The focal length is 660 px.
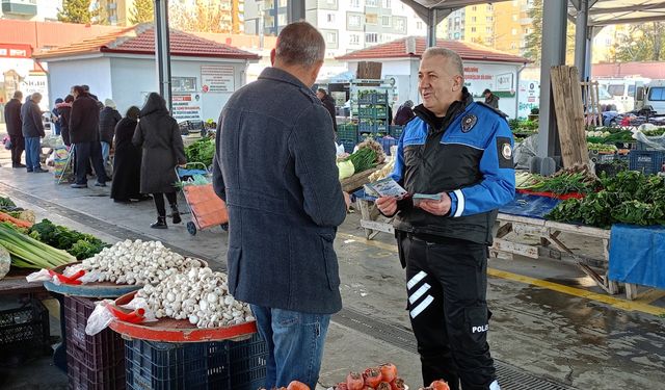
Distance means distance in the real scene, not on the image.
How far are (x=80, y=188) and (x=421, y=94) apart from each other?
37.0ft

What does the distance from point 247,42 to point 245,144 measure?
3978 cm

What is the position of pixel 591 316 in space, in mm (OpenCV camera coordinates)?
(2185, 1024, 5590)

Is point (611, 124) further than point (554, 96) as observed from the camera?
Yes

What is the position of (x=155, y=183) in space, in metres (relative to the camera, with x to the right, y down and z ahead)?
(-2.44, -0.16, 9.14)

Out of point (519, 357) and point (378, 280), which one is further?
point (378, 280)

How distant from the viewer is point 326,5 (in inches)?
2896

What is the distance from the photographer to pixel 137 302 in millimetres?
3203

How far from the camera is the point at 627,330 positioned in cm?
526

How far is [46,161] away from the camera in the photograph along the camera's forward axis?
1691 cm

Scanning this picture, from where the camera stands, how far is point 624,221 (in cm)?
586

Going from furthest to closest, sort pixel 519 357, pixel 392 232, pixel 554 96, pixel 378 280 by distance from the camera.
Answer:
pixel 554 96 > pixel 392 232 > pixel 378 280 > pixel 519 357

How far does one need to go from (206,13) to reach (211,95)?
3322cm

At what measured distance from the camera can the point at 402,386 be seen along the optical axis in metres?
2.39

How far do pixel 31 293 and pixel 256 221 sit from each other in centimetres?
237

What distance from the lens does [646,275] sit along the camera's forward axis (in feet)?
18.4

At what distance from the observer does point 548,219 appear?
21.0 feet

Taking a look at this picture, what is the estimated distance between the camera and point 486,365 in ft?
10.5

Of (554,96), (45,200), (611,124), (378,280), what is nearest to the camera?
(378,280)

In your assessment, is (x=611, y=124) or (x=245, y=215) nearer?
(x=245, y=215)

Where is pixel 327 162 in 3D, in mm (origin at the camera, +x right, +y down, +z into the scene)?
(-18, -123, 2525)

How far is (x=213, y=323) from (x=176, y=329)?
0.17 m

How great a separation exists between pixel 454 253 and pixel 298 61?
1231 millimetres
